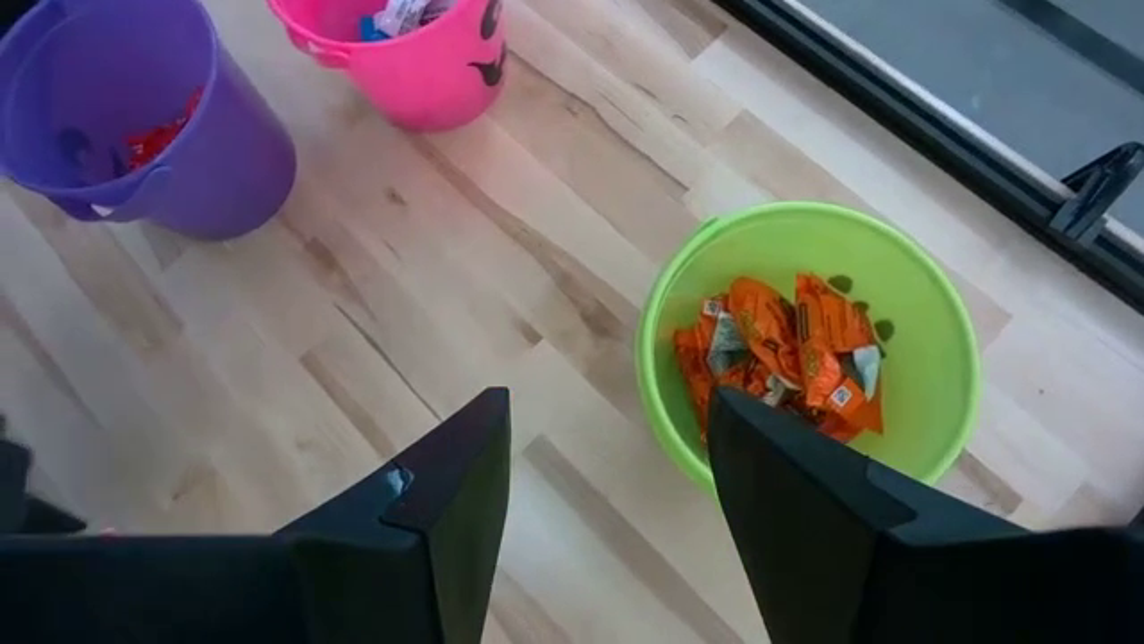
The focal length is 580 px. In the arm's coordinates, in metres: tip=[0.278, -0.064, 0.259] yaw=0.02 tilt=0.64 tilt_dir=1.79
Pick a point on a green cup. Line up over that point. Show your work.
Green cup: at (789, 238)
Where the gripper would land: (647, 458)
Offset right in the image ≈ 0.077 m
Offset up in the image ≈ 0.107 m
Image right, in the arm's axes = (cos(yaw), sin(yaw)) = (cos(0.02), sin(0.02)) = (1.000, 0.020)
Image up, in the arm's axes = (-sin(yaw), cos(yaw)) = (-0.020, 1.000)
Move = offset right × image right + offset up × image up = 0.077 × (1.000, 0.020) + 0.107 × (-0.020, 1.000) = (0.075, 0.109) m
Target = tip + move = (0.278, -0.064) + (0.075, 0.109) = (0.353, 0.045) m
Length of the move = √(0.075² + 0.109²) = 0.132 m
Lined up to begin with (within 0.02 m)? 0.132 ≥ 0.02, so no
